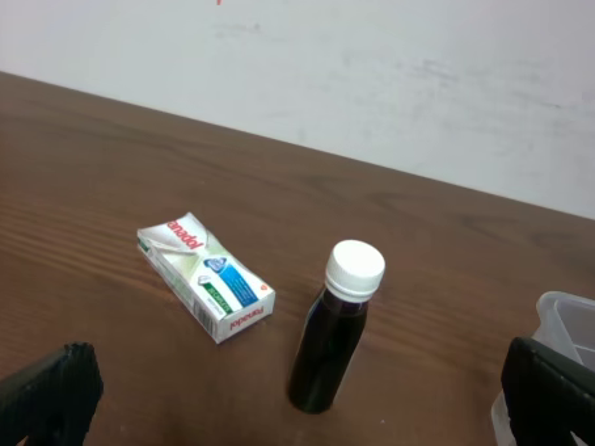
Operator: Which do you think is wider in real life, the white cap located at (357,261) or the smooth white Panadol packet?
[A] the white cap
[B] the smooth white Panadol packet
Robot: B
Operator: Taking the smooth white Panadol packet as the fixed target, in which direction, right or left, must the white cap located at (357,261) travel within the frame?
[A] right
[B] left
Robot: B
